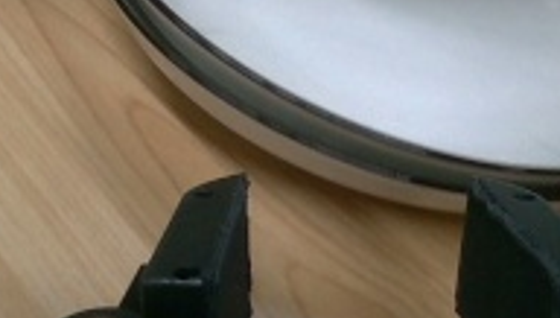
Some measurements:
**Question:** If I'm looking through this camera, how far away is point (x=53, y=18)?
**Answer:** ~17.6 cm.

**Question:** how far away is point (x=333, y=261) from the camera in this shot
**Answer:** ~14.5 cm.

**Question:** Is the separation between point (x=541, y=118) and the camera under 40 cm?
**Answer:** Yes.

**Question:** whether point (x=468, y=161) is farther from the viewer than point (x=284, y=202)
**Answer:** No.

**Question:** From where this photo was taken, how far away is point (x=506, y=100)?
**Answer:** ~17.7 cm.

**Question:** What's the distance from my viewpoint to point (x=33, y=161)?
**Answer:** ~14.6 cm.

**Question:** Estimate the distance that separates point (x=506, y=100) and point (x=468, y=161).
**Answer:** ~7.3 cm.

